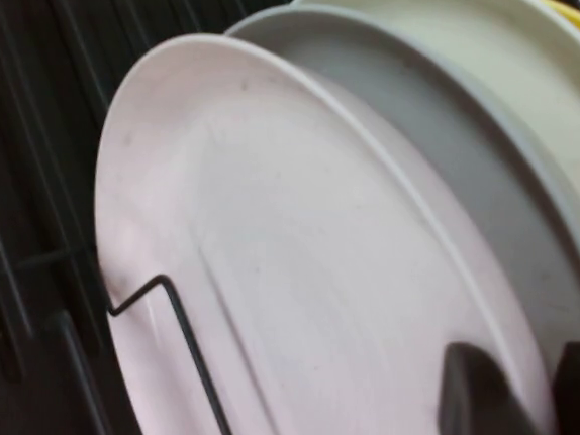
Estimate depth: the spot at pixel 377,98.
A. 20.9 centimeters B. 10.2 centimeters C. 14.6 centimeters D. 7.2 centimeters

C

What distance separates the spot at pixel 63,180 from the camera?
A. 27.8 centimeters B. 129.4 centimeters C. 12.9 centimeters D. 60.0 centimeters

A

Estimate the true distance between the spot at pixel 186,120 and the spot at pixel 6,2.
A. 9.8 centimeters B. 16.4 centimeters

B

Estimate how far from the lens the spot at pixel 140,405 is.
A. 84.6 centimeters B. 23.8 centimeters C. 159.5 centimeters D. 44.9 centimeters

B

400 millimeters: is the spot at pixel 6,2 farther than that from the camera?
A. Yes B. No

B

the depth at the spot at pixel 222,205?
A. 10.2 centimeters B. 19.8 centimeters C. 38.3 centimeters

B

